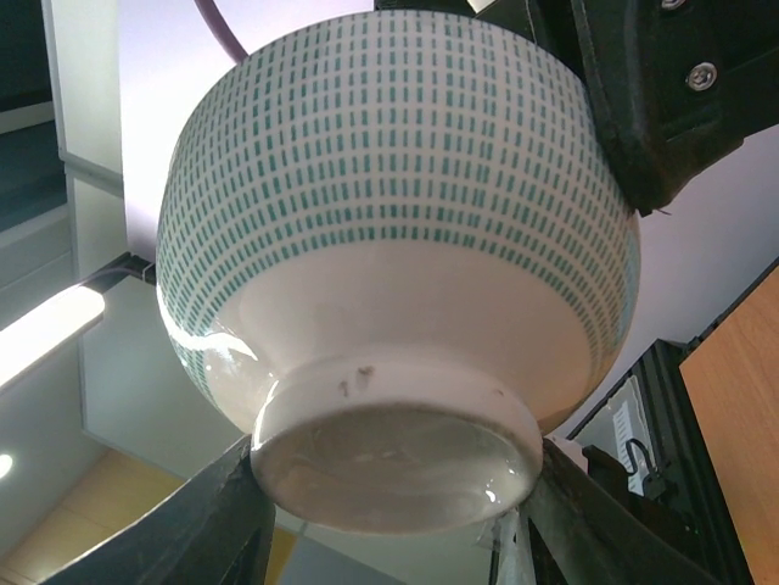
will need to grip the bowl, how wide is it
Answer in a sentence.
=> That'd be about 3.7 inches.
